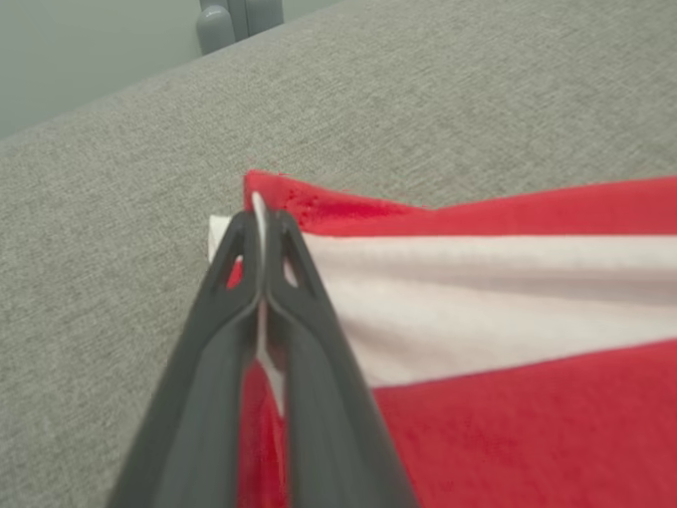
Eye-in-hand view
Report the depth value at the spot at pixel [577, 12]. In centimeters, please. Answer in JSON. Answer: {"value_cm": 22}
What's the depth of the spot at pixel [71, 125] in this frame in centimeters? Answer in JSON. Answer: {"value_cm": 17}
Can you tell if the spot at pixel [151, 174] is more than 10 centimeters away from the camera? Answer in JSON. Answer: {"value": true}
